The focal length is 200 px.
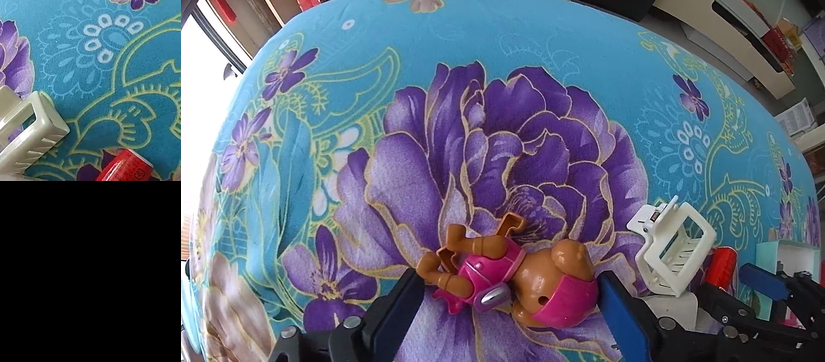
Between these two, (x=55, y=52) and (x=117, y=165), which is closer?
(x=117, y=165)

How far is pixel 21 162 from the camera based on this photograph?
11.6 cm

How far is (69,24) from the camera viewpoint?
0.159 metres

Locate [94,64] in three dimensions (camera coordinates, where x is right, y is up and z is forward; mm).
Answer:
(3, 19, 143)

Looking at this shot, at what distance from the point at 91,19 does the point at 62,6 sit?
35mm

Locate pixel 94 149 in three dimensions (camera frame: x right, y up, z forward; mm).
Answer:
(3, -39, 128)

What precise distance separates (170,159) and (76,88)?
0.081 metres

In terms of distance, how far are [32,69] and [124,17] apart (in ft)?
0.271

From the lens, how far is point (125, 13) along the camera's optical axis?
15.0 centimetres

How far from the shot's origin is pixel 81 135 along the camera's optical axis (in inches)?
5.21

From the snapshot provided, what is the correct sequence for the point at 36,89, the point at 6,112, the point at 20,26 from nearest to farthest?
1. the point at 6,112
2. the point at 36,89
3. the point at 20,26

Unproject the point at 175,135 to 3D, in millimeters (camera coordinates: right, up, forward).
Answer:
(55, -29, 118)

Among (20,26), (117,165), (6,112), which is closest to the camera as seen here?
(117,165)

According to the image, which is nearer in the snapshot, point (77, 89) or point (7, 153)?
point (7, 153)

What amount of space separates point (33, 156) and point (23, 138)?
20mm

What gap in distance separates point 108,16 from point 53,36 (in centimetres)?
4.6

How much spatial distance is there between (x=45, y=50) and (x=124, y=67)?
0.067m

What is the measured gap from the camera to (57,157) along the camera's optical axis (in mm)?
132

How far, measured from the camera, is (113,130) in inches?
5.05

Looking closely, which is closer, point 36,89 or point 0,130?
point 0,130

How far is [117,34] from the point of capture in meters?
0.146

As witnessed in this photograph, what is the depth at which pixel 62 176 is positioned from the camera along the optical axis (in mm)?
127

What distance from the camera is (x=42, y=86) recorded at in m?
0.149
